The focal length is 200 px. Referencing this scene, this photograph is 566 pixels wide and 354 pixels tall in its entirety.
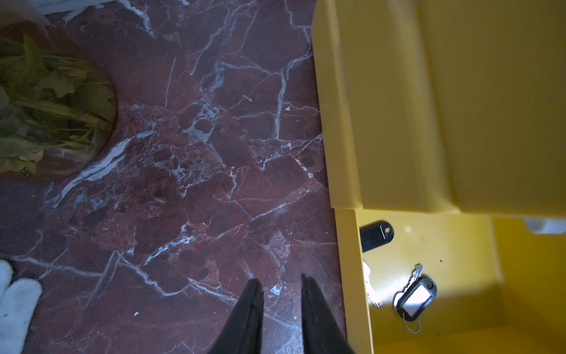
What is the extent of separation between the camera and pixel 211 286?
0.206m

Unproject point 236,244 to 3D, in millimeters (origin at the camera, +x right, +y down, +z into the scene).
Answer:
(-48, 68, 213)

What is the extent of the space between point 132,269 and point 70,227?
78 mm

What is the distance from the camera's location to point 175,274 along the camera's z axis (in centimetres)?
20.6

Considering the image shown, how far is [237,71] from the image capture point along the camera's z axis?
0.782 feet

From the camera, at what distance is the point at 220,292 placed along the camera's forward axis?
20.6cm

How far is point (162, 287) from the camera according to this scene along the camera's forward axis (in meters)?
0.204

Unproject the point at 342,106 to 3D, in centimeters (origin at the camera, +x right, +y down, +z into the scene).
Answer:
(4.9, -5.2, 15.8)

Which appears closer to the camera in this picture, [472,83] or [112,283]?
[472,83]

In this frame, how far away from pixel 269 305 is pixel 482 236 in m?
0.247

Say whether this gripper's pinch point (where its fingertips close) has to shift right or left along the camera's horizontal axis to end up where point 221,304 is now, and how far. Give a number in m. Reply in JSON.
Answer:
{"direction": "left", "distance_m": 0.062}

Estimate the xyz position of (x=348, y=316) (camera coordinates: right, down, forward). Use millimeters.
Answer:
(66, 130, 195)

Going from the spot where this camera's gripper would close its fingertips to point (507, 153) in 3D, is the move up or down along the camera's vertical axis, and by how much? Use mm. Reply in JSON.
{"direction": "up", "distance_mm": 57}

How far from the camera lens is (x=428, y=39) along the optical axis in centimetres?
8.4

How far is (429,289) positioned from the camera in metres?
0.209

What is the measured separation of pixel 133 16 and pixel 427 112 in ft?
1.077

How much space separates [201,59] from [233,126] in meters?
0.088

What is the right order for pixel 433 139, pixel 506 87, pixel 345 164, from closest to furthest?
1. pixel 506 87
2. pixel 433 139
3. pixel 345 164

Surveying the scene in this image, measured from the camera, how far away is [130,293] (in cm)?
20.1

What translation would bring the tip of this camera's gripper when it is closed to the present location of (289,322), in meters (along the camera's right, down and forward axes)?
(0.008, 0.091, 0.110)

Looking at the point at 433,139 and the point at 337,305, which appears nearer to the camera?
the point at 433,139

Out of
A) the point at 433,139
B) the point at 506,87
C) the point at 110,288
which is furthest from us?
the point at 110,288

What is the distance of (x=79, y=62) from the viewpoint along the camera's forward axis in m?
0.198

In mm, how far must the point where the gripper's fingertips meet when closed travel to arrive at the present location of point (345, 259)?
118

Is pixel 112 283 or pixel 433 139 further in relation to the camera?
pixel 112 283

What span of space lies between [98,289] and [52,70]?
0.197 m

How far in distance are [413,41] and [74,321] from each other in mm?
343
